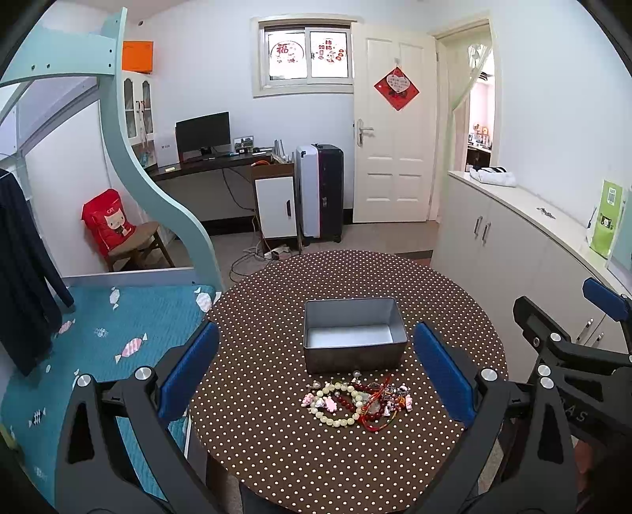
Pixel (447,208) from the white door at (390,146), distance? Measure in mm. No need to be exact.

1028

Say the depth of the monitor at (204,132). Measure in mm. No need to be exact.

1777

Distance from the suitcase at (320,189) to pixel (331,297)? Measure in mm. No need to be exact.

1464

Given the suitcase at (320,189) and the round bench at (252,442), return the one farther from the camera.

suitcase

